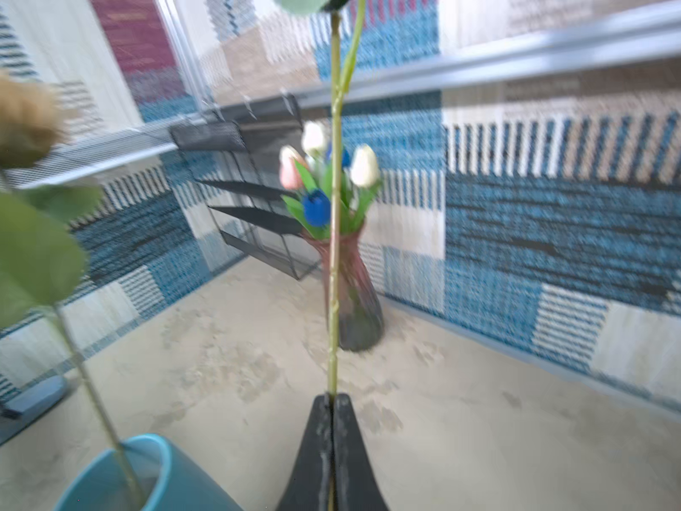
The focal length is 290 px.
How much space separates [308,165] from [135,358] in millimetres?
546

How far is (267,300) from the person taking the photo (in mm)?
678

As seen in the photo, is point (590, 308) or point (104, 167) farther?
point (104, 167)

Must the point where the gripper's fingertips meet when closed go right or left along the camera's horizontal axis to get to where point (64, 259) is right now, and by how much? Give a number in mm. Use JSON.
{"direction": "left", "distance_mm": 176}

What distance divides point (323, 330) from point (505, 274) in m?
0.327

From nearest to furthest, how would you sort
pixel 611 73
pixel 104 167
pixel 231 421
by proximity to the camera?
pixel 611 73 → pixel 231 421 → pixel 104 167

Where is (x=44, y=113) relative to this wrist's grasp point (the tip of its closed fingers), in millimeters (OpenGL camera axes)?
(-183, 134, -80)

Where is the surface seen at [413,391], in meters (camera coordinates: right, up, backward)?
(0.107, -0.186, -0.429)

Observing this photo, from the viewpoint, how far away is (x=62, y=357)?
2.148ft

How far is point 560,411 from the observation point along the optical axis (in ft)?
1.218

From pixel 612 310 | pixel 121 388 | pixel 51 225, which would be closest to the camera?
pixel 51 225

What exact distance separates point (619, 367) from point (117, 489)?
1.838 feet

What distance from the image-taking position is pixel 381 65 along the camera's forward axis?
0.408 m

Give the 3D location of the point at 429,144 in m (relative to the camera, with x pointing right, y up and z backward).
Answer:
(0.130, 0.152, -0.425)

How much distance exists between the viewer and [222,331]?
0.617 meters

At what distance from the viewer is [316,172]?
400mm

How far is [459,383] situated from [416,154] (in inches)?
12.84

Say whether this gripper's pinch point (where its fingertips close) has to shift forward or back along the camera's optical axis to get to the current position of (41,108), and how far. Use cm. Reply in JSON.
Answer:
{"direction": "forward", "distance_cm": 7.9}

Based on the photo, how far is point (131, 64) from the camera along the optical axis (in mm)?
635

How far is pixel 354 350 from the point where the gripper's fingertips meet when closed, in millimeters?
424

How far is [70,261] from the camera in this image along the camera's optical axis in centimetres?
18.5

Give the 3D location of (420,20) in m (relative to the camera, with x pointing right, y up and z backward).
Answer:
(0.096, 0.267, -0.349)

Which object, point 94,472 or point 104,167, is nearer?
point 94,472

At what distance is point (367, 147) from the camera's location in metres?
0.343

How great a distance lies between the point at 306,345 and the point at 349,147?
1.158 ft

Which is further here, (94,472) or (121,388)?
(121,388)
